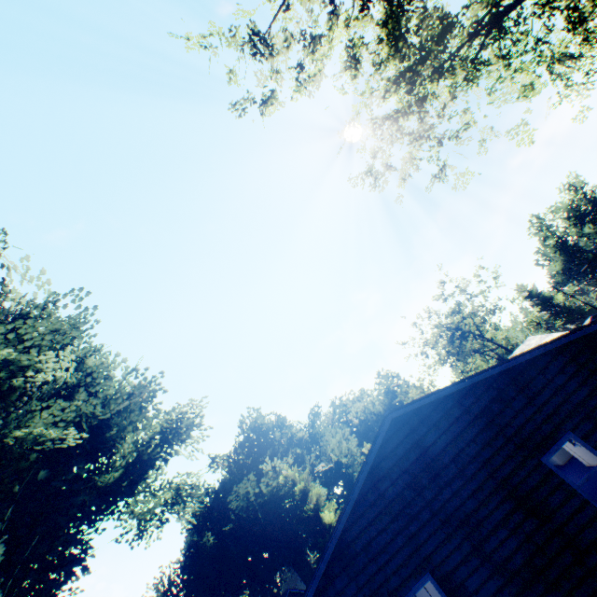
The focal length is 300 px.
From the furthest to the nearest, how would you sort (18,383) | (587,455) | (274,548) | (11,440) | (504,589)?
(274,548) → (18,383) → (11,440) → (587,455) → (504,589)

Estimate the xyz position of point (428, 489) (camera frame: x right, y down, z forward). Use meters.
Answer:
(3.57, 5.23, 8.18)

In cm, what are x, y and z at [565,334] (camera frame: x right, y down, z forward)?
(710, 95, 793)

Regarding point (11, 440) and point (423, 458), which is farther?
point (11, 440)

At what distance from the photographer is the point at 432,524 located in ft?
25.7

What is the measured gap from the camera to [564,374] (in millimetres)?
8047

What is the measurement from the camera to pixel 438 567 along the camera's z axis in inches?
292

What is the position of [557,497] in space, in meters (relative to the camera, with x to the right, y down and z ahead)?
(6.17, 4.74, 7.11)

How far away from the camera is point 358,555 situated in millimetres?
8180

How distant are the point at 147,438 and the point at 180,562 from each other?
1780cm

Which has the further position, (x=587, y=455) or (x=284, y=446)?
(x=284, y=446)

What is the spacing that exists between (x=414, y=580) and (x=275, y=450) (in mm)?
40265

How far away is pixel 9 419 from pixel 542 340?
33492mm

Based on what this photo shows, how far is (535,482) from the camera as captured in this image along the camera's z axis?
7.37 m

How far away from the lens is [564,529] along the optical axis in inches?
269

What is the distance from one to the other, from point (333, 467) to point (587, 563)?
4165 centimetres

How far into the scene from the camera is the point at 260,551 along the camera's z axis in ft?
122

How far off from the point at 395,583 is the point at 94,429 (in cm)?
2578

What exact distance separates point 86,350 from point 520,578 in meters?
29.7

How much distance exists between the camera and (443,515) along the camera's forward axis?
782cm

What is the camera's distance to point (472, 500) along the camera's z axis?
25.3 ft

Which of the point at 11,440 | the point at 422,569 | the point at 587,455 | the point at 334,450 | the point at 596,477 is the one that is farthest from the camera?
the point at 334,450
